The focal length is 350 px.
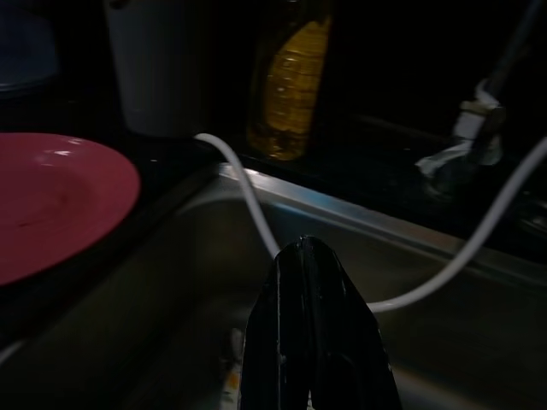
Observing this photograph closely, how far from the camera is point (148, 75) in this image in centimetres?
38.2

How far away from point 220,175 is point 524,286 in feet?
1.118

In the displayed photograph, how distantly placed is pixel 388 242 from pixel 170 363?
28.5 centimetres

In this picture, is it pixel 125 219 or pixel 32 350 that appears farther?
pixel 125 219

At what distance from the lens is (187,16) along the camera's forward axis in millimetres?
357

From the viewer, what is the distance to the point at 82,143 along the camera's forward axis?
1.158 ft

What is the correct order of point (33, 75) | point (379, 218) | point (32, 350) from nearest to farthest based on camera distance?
point (32, 350)
point (379, 218)
point (33, 75)

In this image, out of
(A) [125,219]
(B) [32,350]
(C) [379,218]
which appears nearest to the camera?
(B) [32,350]

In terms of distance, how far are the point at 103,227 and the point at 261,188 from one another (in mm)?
186

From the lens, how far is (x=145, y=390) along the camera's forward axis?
0.371 m

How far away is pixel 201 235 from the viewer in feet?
1.285

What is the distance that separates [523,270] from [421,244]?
9.5 centimetres

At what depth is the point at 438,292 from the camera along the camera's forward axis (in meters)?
0.361

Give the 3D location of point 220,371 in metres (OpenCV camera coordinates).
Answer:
(-0.063, 0.212, 0.420)

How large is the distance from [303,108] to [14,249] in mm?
305

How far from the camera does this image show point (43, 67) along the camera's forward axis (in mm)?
497

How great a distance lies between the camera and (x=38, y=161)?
33.6 cm

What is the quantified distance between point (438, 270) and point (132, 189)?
31.6 cm

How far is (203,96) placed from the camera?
0.418 metres

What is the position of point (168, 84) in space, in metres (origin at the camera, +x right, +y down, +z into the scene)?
(-0.115, -0.125, 0.389)

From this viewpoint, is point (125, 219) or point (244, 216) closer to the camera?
point (125, 219)

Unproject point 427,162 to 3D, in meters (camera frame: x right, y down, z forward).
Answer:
(0.154, -0.034, 0.341)

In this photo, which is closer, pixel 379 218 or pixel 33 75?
pixel 379 218
